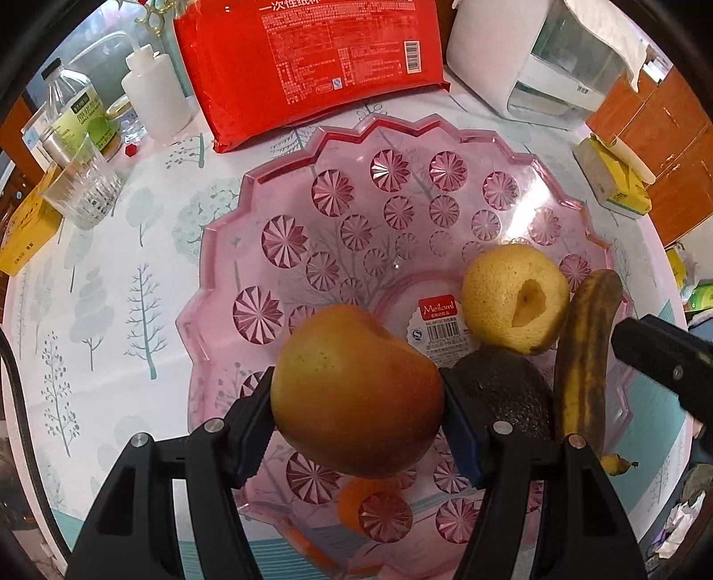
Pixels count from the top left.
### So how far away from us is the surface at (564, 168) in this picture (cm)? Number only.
25.4

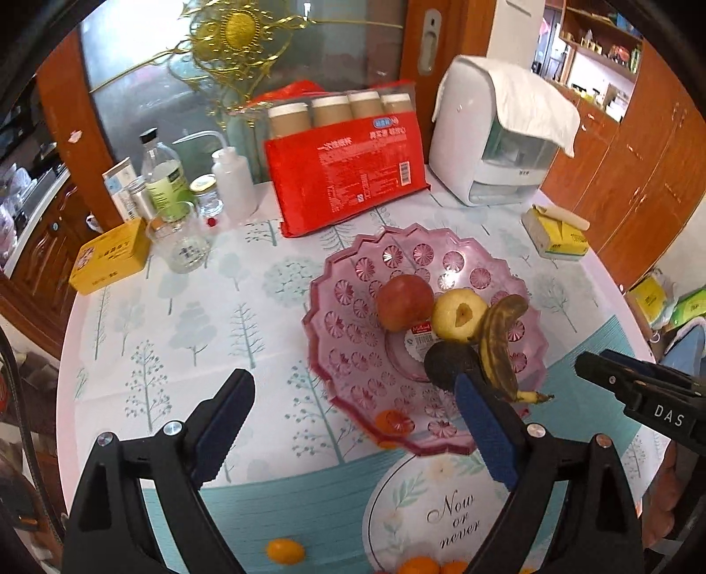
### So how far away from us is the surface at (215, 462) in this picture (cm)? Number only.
6.9

